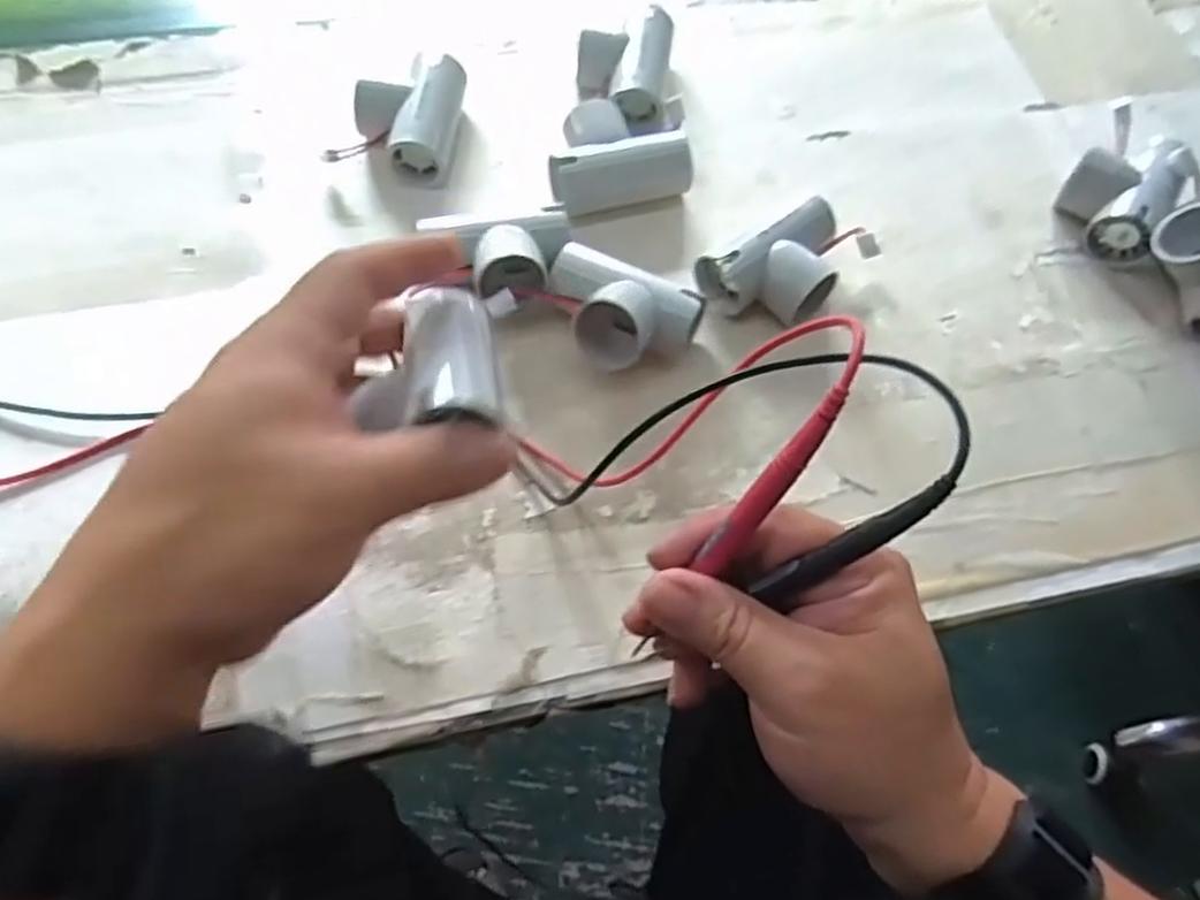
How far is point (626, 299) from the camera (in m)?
0.38
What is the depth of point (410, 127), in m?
0.45
